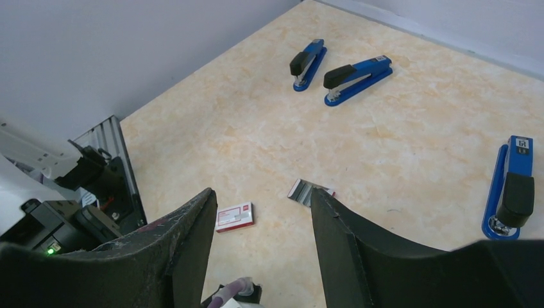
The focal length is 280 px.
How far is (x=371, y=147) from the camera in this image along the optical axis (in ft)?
1.595

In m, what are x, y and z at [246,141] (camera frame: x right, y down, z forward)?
(-0.054, -0.031, 0.593)

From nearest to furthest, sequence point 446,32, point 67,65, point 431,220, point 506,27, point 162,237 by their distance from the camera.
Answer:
point 162,237 → point 431,220 → point 506,27 → point 446,32 → point 67,65

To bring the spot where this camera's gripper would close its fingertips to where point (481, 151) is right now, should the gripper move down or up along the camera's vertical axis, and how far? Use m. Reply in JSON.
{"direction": "up", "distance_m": 0.028}

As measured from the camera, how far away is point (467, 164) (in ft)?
1.359

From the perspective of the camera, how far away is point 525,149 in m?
0.361

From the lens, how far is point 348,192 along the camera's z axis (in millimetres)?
450

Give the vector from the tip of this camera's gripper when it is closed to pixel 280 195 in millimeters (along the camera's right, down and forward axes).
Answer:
(18, 49, 339)

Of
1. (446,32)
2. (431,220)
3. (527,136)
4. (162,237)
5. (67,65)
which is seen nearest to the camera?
(162,237)

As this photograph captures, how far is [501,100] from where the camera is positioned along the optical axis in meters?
0.459

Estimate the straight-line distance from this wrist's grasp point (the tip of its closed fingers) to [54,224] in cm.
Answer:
21.2

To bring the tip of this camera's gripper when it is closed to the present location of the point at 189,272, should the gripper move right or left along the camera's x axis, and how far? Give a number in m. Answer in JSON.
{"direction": "left", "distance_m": 0.025}

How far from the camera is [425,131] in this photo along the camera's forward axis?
0.469 meters

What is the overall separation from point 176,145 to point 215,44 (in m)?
0.397

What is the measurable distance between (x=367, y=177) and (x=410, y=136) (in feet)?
0.350

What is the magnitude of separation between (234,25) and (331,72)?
478 mm

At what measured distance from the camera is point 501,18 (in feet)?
1.556

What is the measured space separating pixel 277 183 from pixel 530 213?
34.1cm

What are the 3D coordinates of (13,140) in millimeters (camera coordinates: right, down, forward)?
(-373, -22, 395)

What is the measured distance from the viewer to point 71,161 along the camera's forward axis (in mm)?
494

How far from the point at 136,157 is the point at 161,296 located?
68.7 centimetres

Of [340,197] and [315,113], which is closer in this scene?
[340,197]

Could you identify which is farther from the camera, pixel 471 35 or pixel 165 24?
pixel 165 24

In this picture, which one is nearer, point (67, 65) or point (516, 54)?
point (516, 54)

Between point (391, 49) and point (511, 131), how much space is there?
0.982 ft

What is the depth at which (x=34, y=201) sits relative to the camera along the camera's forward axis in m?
0.245

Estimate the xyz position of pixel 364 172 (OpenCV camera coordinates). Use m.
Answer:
(0.154, 0.027, 0.462)
